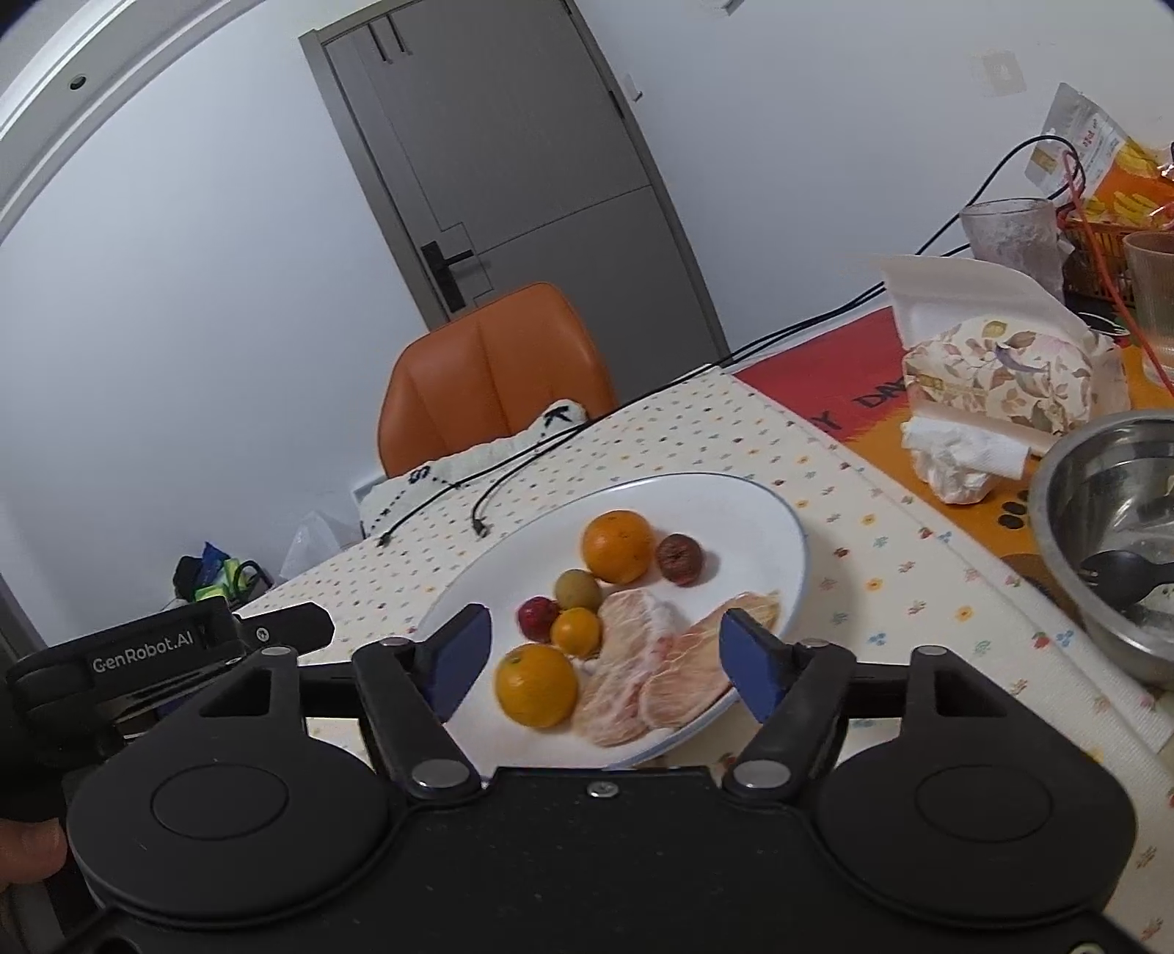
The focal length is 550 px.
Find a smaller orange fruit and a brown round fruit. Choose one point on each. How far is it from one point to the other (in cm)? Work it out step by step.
Smaller orange fruit: at (577, 627), depth ≈ 25.9 cm
Brown round fruit: at (679, 555), depth ≈ 27.6 cm
Offset in the image plane ≈ 6.1 cm
Depth offset = 27.6 - 25.9 = 1.7 cm
Total distance = √(offset in the image plane² + depth offset²) = √(6.1² + 1.7²) = 6.3 cm
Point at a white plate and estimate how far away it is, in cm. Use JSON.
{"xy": [752, 538], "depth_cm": 26.3}
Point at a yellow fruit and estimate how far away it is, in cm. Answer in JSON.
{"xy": [536, 684], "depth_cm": 22.1}
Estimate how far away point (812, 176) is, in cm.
90.5
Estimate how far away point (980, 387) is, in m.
0.260
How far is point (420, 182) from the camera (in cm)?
146.1
